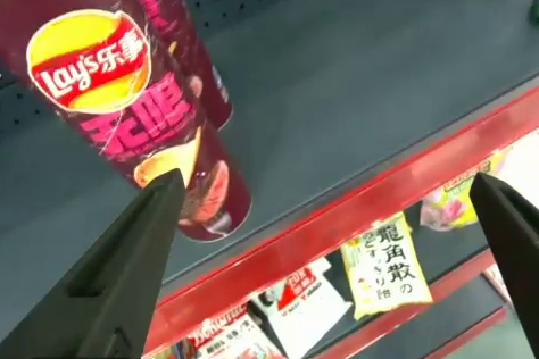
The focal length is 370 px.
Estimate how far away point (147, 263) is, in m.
0.096
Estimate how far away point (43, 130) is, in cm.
44.0
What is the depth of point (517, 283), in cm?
10.0
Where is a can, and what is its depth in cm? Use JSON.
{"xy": [66, 35], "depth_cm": 15.0}
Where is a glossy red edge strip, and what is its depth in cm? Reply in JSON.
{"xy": [391, 192], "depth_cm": 30.2}
